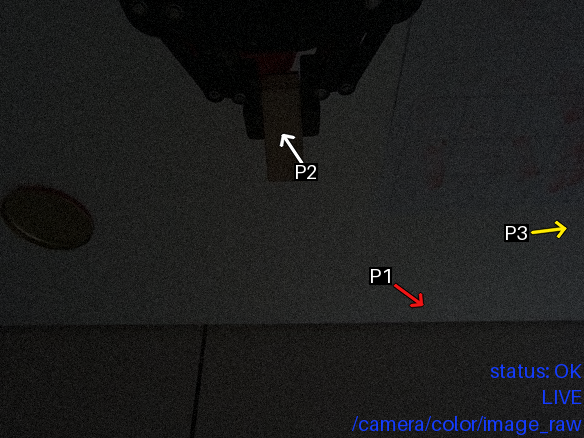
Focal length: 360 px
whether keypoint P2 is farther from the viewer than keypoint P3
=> No.
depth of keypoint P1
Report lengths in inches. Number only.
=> 15.4
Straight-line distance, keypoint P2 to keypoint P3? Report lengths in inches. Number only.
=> 12.1
